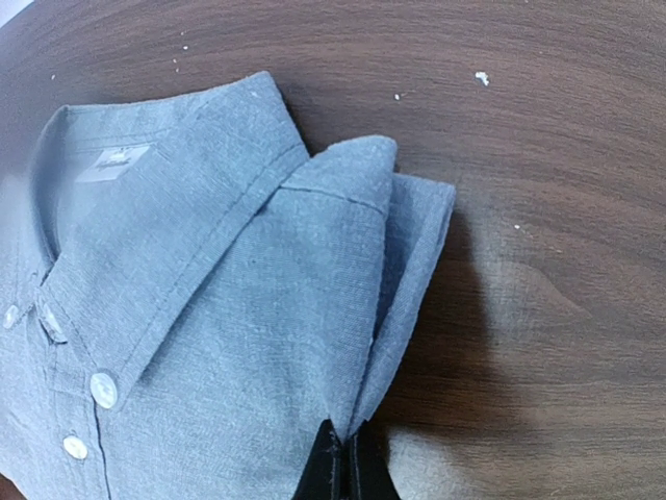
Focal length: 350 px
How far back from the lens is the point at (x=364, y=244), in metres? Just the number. 0.089
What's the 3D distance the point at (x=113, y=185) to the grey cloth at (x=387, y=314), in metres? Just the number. 0.094
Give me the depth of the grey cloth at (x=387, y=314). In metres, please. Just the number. 0.091
